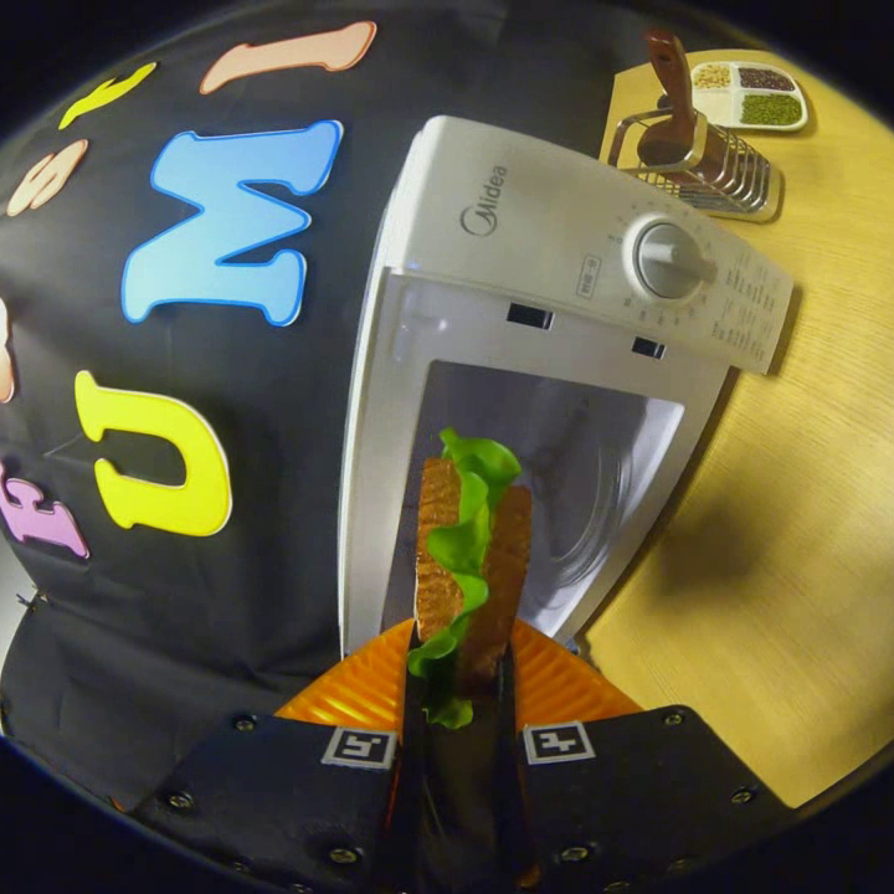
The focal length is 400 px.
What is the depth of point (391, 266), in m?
0.130
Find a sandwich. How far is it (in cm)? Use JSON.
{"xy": [471, 563], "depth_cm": 10.8}
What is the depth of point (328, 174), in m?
0.371
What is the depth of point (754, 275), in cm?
15.0
